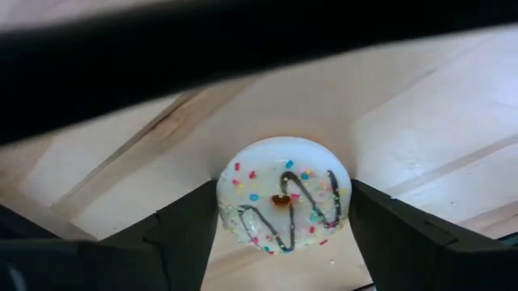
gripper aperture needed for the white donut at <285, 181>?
4.7 cm
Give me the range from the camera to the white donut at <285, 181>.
8.8 cm
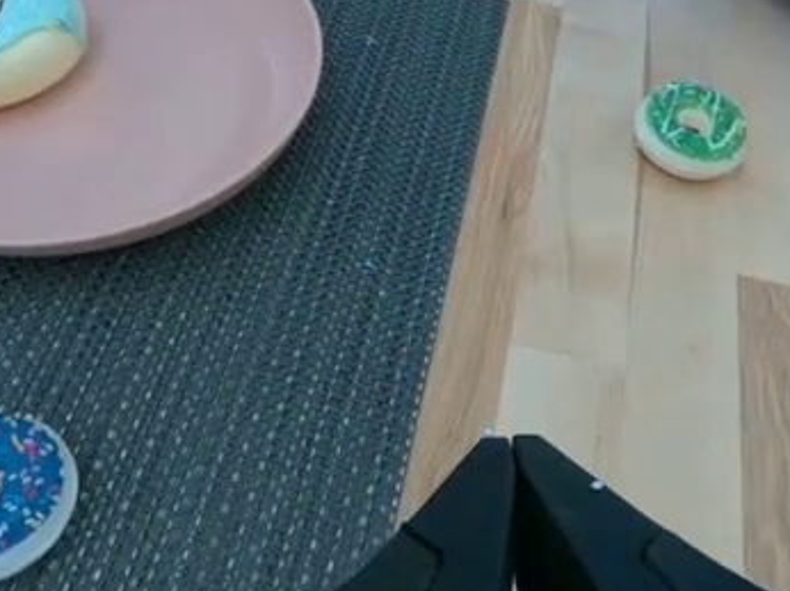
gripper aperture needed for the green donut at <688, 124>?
4.7 cm
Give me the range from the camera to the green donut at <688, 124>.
31.7 cm
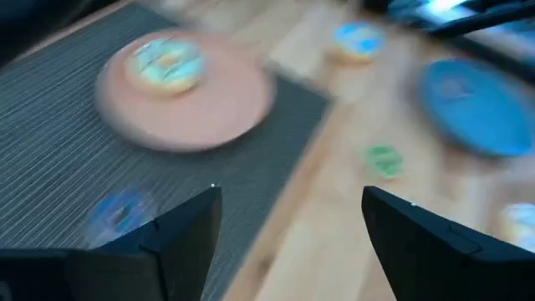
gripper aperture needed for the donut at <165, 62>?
9.4 cm
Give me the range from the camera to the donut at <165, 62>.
32.7 cm
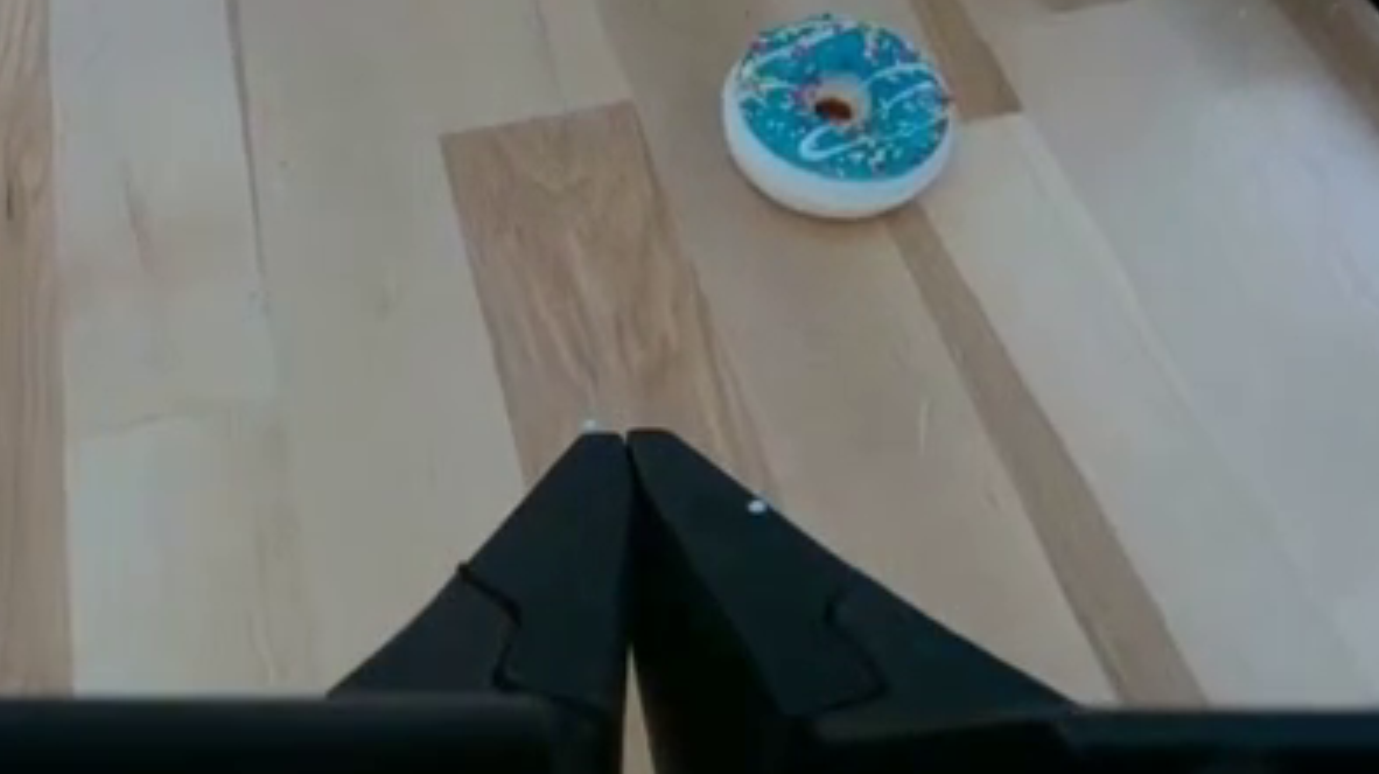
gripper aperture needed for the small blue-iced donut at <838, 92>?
4.8 cm
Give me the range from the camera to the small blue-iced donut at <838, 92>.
24.5 cm
